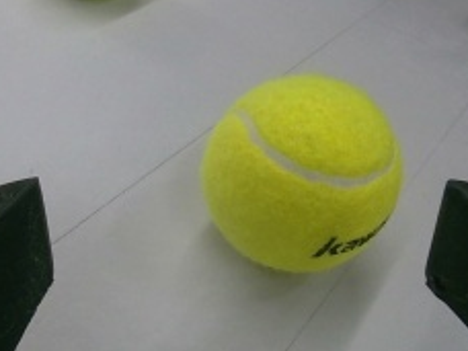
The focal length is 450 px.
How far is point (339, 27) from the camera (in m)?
0.298
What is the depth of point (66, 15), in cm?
27.5
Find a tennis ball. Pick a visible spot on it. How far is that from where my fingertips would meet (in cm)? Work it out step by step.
Where the fingertips would meet: pixel (230, 220), depth ≈ 10.8 cm
Tennis ball: pixel (300, 161), depth ≈ 12.5 cm
Forward = object depth - fingertip depth = 12.5 - 10.8 = 1.7 cm
Right of the fingertips ≈ 2.0 cm
Down from the fingertips ≈ -1.7 cm
Total distance = √(forward² + right² + down²) = √(1.7² + 2.0² + (-1.7)²) = 3.1 cm
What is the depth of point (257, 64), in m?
0.260
